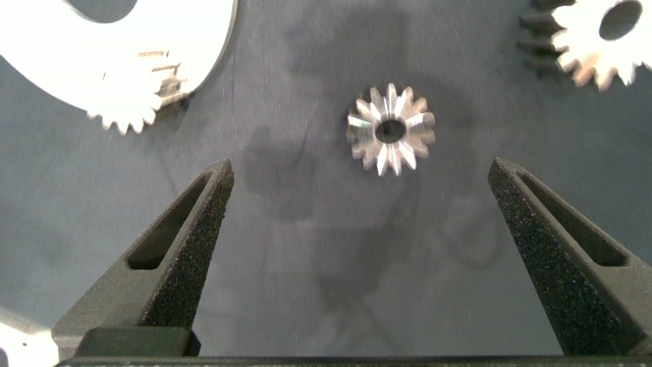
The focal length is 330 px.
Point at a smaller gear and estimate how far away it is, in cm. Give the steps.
Pixel: (390, 132)
Edges: (347, 129), (433, 129)
Size in the image = 433 - 347 = 86 px
Physical size ≈ 4.1 cm
Distance from the camera = focal length * physical size / size in the image = 330 * 4.1 / 86 = 15.7 cm
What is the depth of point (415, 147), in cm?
16.1
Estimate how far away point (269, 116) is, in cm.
18.4
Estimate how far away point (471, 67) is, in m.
0.167
